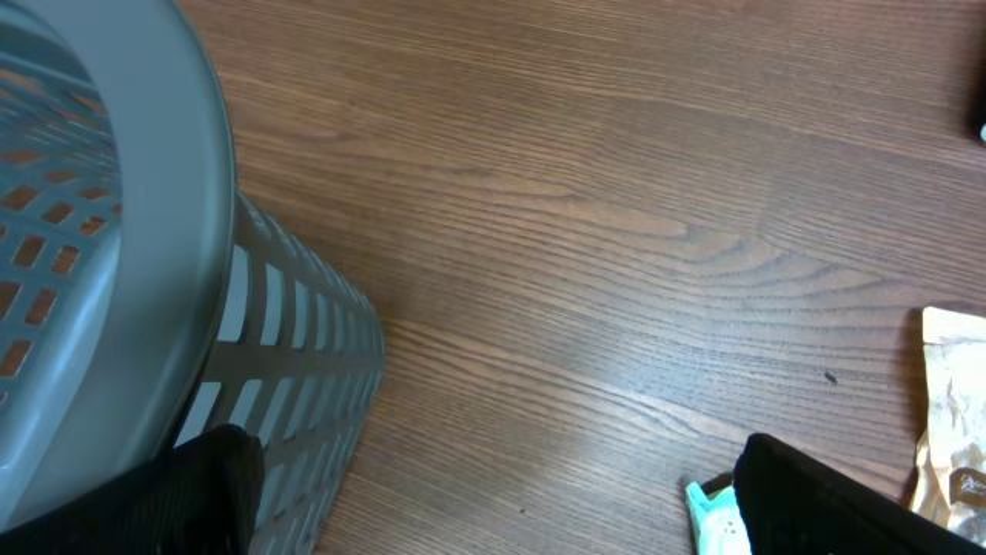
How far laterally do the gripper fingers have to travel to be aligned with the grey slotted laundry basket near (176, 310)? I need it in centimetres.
Left: 5.3 cm.
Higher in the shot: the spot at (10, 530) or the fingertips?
The fingertips.
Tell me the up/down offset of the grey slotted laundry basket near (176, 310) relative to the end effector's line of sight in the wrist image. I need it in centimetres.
Up: 3.0 cm.
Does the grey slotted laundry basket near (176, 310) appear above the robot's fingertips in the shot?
Yes.
